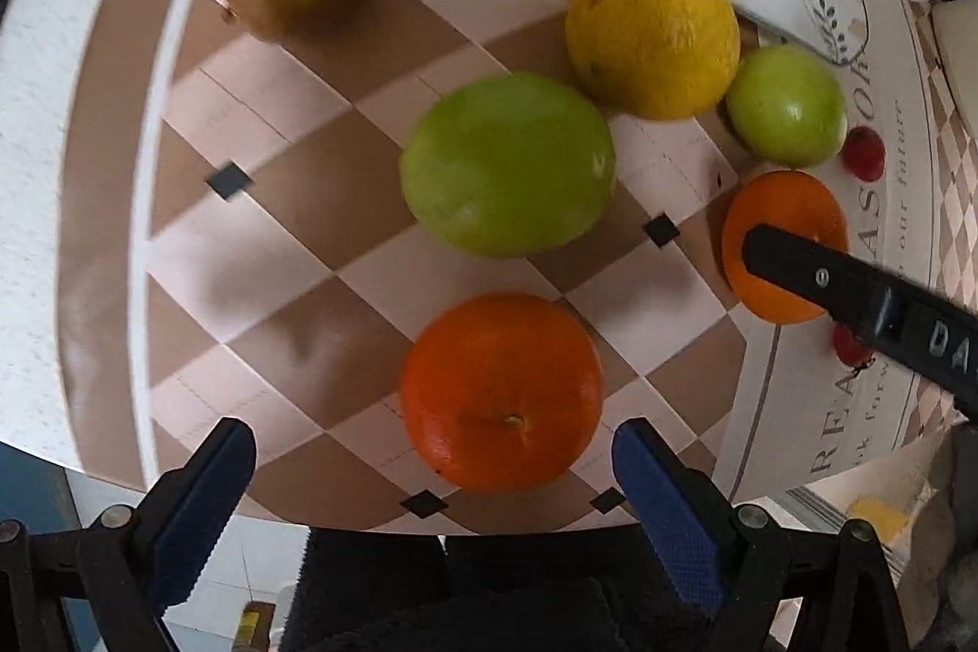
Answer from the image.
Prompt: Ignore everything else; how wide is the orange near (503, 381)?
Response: 2.4 inches

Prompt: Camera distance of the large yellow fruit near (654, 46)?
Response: 4.0 inches

